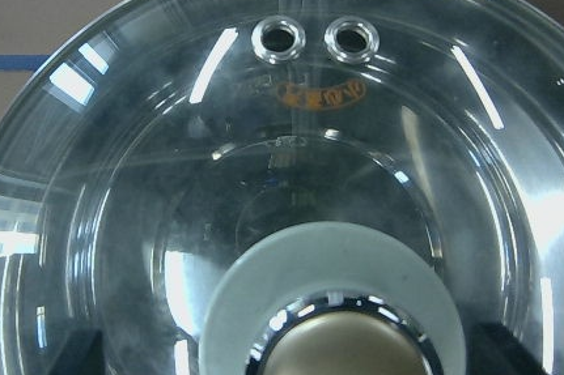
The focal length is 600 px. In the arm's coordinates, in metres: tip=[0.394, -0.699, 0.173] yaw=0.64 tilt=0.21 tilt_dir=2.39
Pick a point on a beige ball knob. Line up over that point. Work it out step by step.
Beige ball knob: at (346, 371)
Spot straight below the gripper: (283, 339)
Offset right in the image ≈ 0.013 m
Offset up in the image ≈ 0.000 m
Image right, in the arm's axes = (cos(yaw), sin(yaw)) = (cos(0.64), sin(0.64)) = (0.802, 0.597)
Image up, in the arm's axes = (-sin(yaw), cos(yaw)) = (-0.597, 0.802)
Move = offset right * image right + offset up * image up = 0.013 * (0.802, 0.597) + 0.000 * (-0.597, 0.802) = (0.010, 0.008) m
Target = tip + move = (0.394, -0.699) + (0.010, 0.008) = (0.404, -0.691) m
Distance to move = sqrt(0.010^2 + 0.008^2) = 0.013 m
Lined up before moving (within 0.02 m)? 0.013 < 0.02, so yes
